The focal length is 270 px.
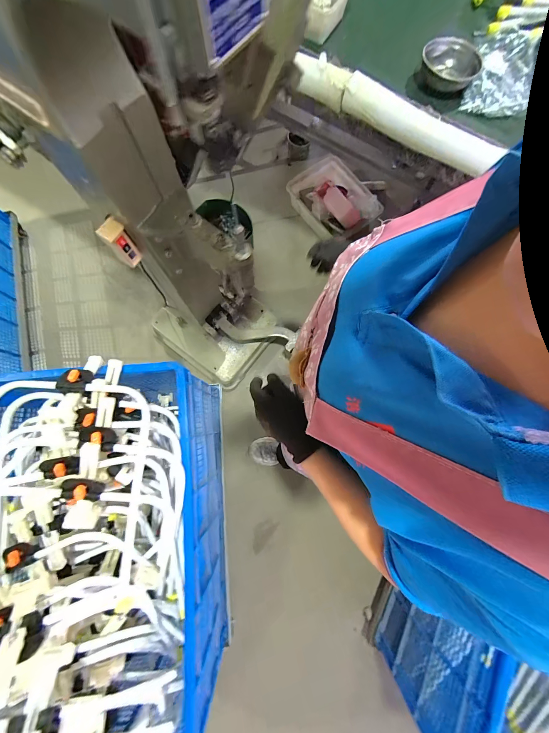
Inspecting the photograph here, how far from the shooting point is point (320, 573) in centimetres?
125.4

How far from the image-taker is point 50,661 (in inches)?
19.53

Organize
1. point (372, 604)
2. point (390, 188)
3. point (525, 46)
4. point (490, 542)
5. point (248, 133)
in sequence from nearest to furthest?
point (490, 542)
point (248, 133)
point (525, 46)
point (372, 604)
point (390, 188)

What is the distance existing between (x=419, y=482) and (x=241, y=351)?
4.045ft

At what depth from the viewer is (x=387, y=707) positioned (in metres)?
1.14

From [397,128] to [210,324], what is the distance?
94.3cm

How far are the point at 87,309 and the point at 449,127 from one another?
1.72m

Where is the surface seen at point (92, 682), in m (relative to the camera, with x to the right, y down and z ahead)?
(-0.430, 0.748, 0.645)

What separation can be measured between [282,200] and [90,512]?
1.90 meters

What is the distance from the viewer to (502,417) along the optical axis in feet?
0.45

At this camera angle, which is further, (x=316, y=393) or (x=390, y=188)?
(x=390, y=188)

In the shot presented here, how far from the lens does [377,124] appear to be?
75.5cm

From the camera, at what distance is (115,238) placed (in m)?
0.63

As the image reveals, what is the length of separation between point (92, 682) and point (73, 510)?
0.42 m

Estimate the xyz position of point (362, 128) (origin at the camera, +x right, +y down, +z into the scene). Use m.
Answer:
(0.256, -0.690, 0.790)

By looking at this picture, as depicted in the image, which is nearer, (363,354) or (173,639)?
(363,354)

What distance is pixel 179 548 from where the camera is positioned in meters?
0.72

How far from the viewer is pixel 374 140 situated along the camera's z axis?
0.79 meters

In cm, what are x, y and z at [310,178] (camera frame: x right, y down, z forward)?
(23.0, -119.8, 173.9)

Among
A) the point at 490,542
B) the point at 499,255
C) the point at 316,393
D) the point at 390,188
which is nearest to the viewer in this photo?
the point at 490,542

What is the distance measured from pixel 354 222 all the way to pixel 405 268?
5.151 ft

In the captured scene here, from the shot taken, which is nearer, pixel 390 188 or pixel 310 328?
pixel 310 328

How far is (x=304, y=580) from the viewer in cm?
124.6
